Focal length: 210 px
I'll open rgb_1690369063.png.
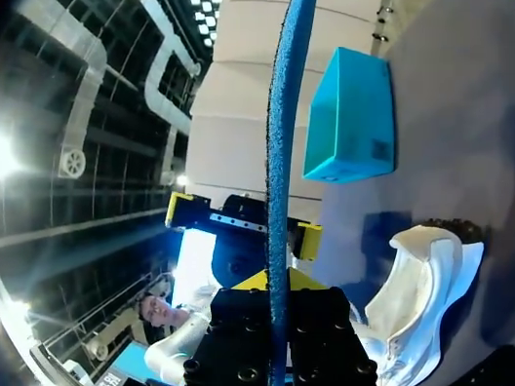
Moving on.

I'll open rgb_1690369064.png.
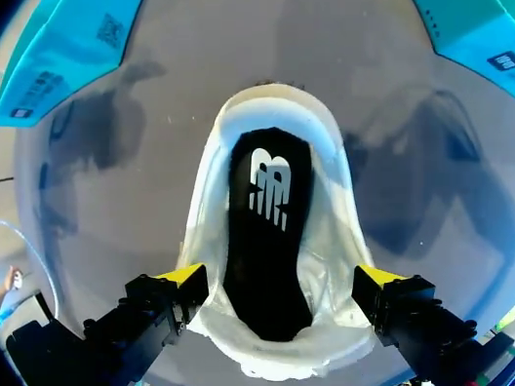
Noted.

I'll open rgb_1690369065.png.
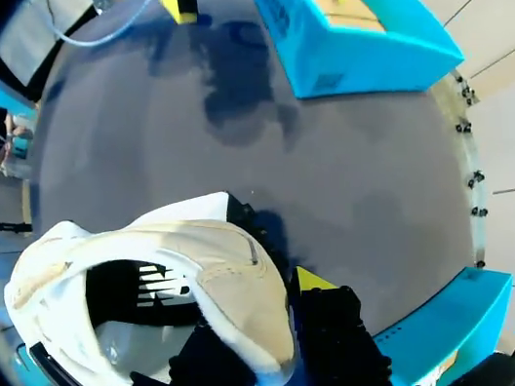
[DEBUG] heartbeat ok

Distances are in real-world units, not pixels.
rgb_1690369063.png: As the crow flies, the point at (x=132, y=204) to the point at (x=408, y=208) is two hundred thirty-four inches.
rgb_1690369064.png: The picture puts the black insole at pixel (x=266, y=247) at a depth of six inches.
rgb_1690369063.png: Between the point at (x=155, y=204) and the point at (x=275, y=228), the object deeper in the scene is the point at (x=155, y=204).
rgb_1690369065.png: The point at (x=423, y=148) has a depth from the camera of eleven inches.
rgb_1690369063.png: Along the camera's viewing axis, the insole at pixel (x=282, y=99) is two inches out.
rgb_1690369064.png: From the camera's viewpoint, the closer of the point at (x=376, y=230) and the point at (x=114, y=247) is the point at (x=376, y=230).
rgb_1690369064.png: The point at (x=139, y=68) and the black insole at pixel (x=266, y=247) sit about ten inches from each other.
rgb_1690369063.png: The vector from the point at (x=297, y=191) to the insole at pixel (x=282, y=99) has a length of seventy-six inches.
